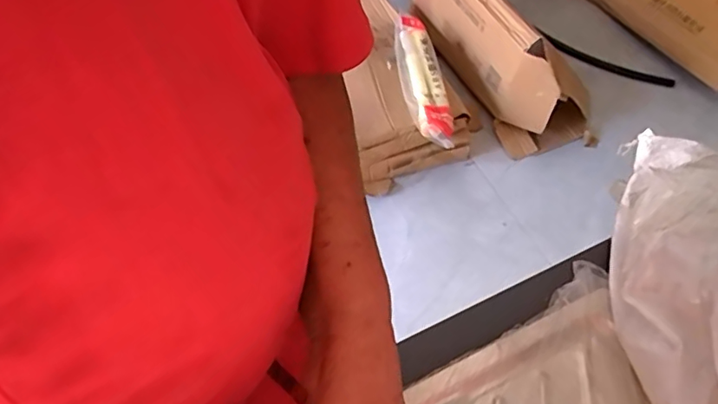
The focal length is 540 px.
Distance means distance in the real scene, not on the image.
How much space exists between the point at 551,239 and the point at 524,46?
1.831ft

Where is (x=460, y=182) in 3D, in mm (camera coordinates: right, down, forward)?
(319, -62, 1668)

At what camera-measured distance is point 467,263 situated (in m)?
1.473

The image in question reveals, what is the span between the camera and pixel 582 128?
65.17 inches

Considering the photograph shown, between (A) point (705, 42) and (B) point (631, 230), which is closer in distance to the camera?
(B) point (631, 230)

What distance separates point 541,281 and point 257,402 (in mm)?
263

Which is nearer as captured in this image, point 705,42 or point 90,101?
point 90,101

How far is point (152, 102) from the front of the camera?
7.33 inches

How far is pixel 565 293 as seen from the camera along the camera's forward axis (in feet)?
1.465

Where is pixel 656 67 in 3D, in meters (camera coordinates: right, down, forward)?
(1.117, -0.505, 1.945)

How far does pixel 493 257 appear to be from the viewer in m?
1.460

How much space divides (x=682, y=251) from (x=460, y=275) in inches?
43.39

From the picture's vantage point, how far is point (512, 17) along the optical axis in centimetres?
154.5

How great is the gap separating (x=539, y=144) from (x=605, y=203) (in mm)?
301

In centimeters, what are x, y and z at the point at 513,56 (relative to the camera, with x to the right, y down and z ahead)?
(46.6, -43.6, 157.7)

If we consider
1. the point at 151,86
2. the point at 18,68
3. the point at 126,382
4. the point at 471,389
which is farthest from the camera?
the point at 471,389

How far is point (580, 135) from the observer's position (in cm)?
170.0

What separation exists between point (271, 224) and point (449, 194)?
4.668 feet

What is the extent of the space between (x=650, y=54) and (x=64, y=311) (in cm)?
223.2

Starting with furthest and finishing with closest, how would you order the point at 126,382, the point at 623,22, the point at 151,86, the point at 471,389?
the point at 623,22, the point at 471,389, the point at 126,382, the point at 151,86

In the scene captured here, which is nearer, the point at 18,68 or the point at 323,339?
the point at 18,68

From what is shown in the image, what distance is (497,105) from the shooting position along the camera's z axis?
1.725 m

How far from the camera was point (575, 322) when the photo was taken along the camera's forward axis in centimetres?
43.2
